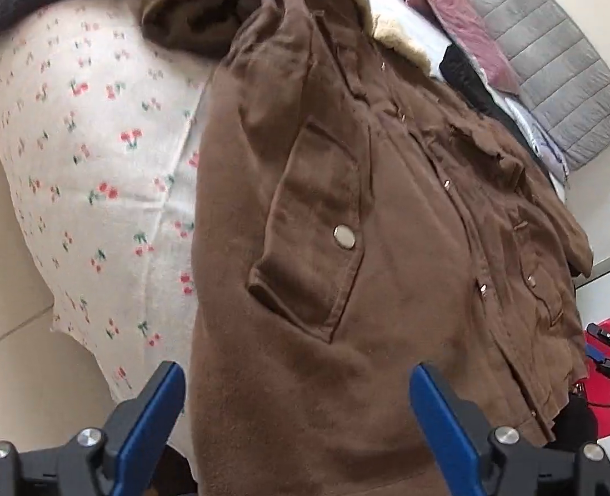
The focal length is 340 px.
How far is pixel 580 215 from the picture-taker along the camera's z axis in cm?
166.8

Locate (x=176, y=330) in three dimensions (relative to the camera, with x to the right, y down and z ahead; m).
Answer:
(-0.067, 0.042, 0.168)

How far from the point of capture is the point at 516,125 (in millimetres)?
856

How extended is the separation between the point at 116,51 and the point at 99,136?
95 mm

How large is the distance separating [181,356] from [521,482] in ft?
0.53

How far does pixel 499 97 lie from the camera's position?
1.23m

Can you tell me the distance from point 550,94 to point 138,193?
2.18 meters

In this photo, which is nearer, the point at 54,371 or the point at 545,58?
the point at 54,371

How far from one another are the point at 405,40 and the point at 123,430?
0.63 m

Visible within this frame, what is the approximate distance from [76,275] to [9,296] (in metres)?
0.50

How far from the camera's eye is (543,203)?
1.691 ft

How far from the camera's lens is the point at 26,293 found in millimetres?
486

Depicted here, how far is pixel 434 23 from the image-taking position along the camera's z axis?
137.9 cm

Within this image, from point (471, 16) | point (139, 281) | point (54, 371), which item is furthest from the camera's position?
point (471, 16)

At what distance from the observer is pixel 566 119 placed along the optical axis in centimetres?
146.1

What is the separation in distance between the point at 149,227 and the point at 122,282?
3.5cm

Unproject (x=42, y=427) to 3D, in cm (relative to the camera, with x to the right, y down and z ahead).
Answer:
(-46.1, 30.1, 40.5)

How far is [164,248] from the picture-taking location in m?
0.17

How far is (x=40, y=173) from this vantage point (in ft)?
0.60

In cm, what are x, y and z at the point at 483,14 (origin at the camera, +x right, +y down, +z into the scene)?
(98.0, -131.7, 137.9)

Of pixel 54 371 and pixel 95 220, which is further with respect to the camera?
pixel 54 371

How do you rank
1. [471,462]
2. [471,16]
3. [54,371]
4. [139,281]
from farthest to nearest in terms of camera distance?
[471,16], [54,371], [139,281], [471,462]

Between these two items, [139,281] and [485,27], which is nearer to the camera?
[139,281]
